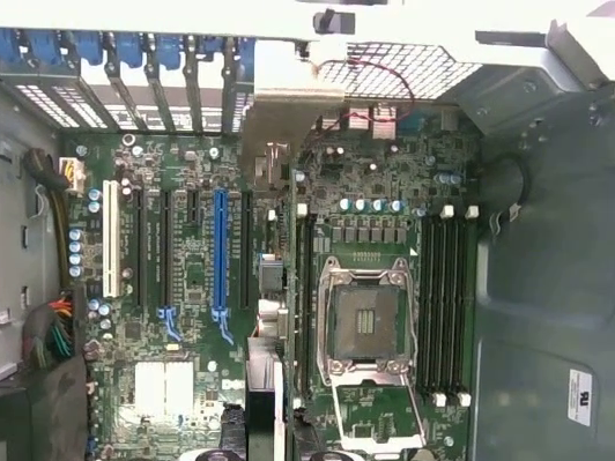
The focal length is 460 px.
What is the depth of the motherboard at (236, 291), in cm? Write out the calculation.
True size ≈ 30.5 cm
Opposite edges: (87, 292), (473, 291)
Size in pixels = √((473 − 87)² + (292 − 291)²) = 386 px
Depth = focal length × true size ÷ size in pixels = 460 × 30.5 ÷ 386 = 36.3 cm
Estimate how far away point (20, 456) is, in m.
0.233
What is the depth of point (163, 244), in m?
0.350
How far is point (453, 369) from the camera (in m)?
0.368
